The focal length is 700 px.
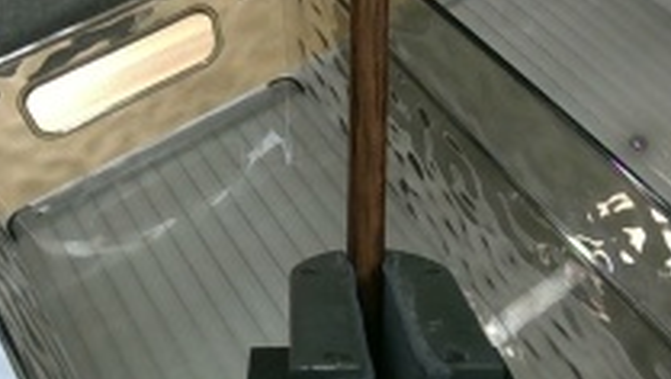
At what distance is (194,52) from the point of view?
12.26 inches

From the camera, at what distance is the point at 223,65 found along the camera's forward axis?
31.3cm

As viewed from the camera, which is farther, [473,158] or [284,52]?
[284,52]

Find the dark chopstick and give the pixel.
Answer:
(367, 81)

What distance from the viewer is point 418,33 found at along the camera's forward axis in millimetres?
275

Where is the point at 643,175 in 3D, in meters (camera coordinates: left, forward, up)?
(-0.132, 0.306, 0.006)

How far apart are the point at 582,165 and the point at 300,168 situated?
0.406 feet

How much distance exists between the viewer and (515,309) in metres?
0.252

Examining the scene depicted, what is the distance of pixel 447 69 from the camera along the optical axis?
0.270 metres

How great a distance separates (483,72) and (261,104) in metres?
0.116

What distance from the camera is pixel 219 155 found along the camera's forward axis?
314 millimetres

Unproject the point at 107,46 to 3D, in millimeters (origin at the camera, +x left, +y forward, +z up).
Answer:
(87, 267, 54)

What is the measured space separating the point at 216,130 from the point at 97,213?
6.5 cm

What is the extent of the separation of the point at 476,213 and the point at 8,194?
7.62 inches

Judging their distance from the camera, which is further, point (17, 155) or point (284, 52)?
point (284, 52)

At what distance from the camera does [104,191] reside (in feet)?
0.999

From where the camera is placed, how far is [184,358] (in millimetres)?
260

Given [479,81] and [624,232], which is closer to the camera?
[624,232]
